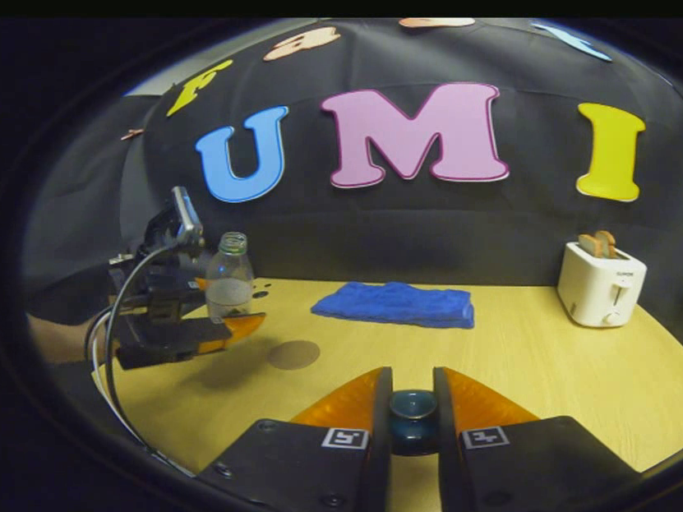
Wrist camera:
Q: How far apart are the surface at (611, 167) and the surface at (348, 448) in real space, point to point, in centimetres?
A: 66.5 cm or so.
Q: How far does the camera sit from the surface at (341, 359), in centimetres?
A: I'd estimate 43.2 cm.
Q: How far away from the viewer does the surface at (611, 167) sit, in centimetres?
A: It's 30.1 cm away.
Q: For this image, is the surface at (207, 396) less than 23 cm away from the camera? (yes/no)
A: no
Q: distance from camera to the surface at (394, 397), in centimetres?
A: I'd say 10.3 cm.
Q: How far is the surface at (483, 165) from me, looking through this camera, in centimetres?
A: Looks like 45.8 cm.
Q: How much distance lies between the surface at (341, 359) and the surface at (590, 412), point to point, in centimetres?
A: approx 40.6 cm
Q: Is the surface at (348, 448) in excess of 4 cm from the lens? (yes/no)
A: yes
